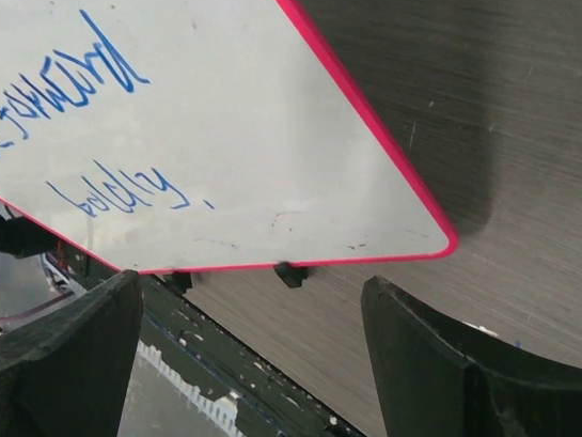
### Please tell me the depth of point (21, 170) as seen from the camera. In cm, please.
38.4

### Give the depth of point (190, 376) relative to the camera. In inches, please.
22.2

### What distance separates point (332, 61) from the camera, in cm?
20.1

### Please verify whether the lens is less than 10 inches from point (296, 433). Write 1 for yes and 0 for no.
0

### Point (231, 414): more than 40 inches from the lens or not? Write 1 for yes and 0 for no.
0

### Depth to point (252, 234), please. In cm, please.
36.8

